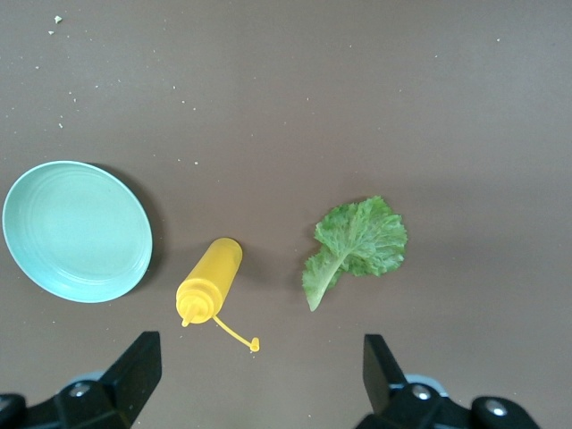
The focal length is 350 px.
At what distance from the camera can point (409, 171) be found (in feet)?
1.466

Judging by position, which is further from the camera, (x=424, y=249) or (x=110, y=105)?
(x=424, y=249)

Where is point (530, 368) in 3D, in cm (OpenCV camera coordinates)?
(37.0, 23.4, 52.4)

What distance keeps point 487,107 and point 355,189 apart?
189mm

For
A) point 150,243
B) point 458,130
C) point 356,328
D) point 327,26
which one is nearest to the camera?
point 327,26

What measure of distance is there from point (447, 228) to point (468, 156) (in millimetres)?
97

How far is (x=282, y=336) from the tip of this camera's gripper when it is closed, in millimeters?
375

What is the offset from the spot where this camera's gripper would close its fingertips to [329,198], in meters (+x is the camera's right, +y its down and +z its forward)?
(0.065, -0.083, 0.296)

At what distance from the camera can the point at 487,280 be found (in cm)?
48.5

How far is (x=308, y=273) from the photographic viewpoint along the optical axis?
46.7cm

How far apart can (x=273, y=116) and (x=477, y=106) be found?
0.830 ft

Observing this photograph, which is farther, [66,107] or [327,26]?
[66,107]

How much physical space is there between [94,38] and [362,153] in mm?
355

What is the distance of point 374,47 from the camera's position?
40.8 centimetres

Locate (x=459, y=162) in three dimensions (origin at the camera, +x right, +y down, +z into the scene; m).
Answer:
(0.220, -0.069, 0.442)

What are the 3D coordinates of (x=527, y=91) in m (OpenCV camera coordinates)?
(0.292, -0.152, 0.417)

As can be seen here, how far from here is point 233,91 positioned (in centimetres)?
42.5

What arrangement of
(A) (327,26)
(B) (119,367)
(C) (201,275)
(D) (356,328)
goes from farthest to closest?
(D) (356,328)
(A) (327,26)
(C) (201,275)
(B) (119,367)

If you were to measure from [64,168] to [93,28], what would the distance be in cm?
17.5

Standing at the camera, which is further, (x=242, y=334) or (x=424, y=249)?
(x=242, y=334)

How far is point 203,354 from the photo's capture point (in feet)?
1.741

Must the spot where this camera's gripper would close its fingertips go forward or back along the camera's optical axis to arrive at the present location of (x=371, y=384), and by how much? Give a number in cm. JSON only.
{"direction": "back", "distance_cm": 3.0}

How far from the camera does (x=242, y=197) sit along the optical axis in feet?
1.512

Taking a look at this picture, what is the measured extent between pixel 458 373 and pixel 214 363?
1.239ft

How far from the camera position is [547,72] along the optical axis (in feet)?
1.350

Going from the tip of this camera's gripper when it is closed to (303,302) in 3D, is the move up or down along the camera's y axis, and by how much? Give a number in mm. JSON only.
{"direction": "down", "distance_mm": 66}

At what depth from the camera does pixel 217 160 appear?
1.471 ft
